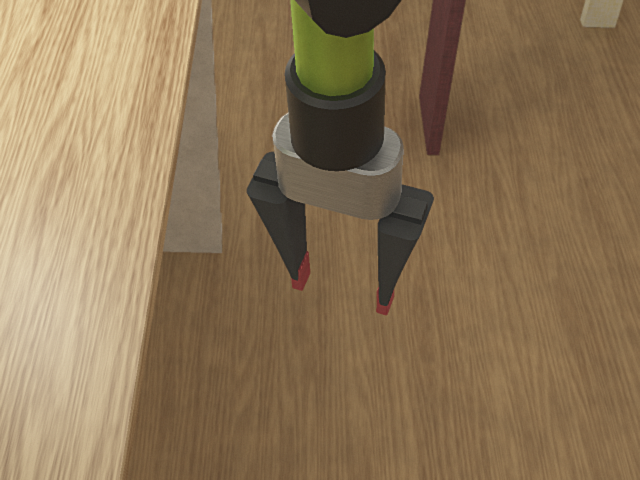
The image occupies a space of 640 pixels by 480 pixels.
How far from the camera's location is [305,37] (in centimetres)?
44.5

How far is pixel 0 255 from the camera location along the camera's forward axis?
1.068 m

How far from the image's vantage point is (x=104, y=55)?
1.357 m

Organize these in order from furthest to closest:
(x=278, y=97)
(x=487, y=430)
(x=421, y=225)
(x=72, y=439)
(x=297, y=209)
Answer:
(x=278, y=97), (x=487, y=430), (x=72, y=439), (x=297, y=209), (x=421, y=225)

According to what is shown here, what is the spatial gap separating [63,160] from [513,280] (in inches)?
42.96

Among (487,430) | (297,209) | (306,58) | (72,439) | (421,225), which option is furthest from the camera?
(487,430)

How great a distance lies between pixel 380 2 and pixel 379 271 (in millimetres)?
216

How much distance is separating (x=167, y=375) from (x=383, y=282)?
1.225 metres

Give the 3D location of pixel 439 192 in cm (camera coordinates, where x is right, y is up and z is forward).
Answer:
(27.7, 11.0, 215.8)

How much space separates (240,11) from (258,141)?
59.0cm

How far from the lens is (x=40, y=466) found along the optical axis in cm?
87.9

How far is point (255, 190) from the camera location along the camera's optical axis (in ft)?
1.869

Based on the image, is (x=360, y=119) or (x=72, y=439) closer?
(x=360, y=119)

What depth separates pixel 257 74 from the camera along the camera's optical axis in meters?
2.457

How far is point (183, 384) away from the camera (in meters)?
1.747

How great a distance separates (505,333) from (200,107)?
2.457 ft

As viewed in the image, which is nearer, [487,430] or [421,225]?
[421,225]

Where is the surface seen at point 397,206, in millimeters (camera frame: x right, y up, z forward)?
(46, 20, 551)

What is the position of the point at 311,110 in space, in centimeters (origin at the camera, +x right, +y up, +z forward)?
(-0.4, 6.6, 47.3)

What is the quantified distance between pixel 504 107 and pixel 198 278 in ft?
3.153

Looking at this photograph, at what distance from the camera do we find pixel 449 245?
203.7cm

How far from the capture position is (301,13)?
434 millimetres

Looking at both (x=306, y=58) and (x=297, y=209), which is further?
(x=297, y=209)
